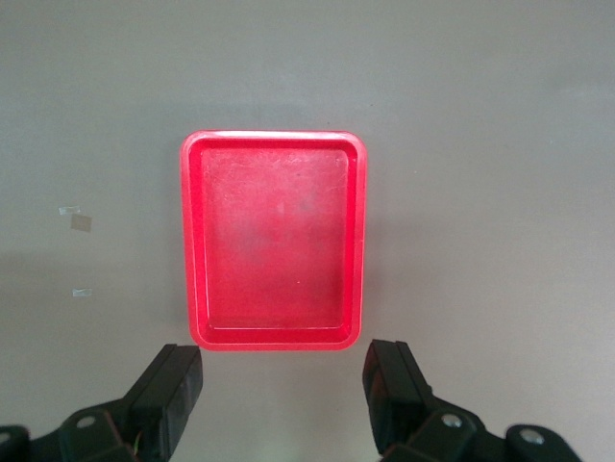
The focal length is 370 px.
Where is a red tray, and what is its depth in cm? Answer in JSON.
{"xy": [274, 199], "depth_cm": 56.3}
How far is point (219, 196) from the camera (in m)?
0.559
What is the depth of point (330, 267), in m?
0.585
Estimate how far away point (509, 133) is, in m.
0.554
